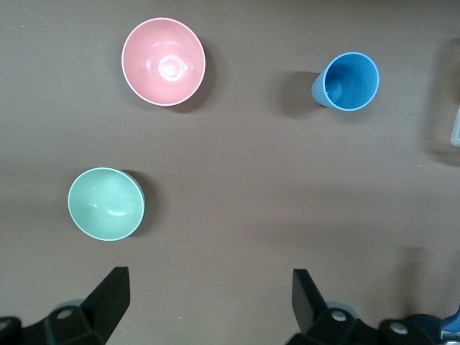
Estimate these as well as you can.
1. Need to align with the pink bowl at pixel column 163, row 61: what's my horizontal and vertical correction? In cm, please. Reply in plain English.
10.5 cm left and 21.7 cm up, roughly.
2. In this picture, how far from the camera is the pink bowl at pixel column 163, row 61? In cm, please. Reply in plain English.
It's roughly 48.2 cm from the lens.
3. Give the straight-line distance between the green bowl at pixel column 106, row 201 and the tool tip. In cm, please. Reply in plain English.
Around 44.1 cm to the green bowl at pixel column 106, row 201.
